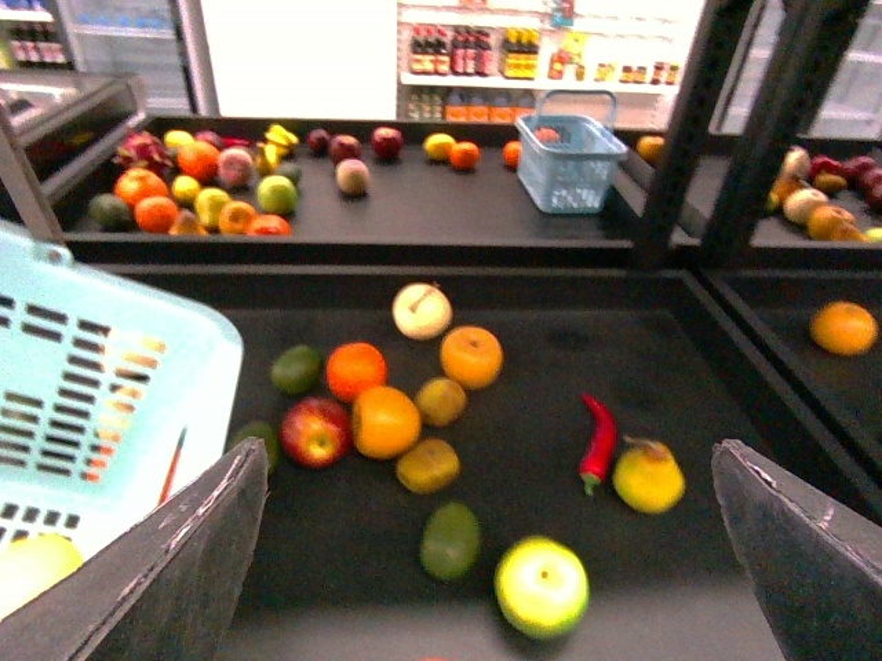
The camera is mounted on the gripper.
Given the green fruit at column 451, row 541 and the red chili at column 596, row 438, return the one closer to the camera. the green fruit
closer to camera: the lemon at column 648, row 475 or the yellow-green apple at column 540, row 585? the yellow-green apple
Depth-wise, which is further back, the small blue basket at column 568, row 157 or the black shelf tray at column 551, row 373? the small blue basket
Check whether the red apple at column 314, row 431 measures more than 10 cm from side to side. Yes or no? no
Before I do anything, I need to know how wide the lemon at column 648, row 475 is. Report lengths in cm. 8.0 cm
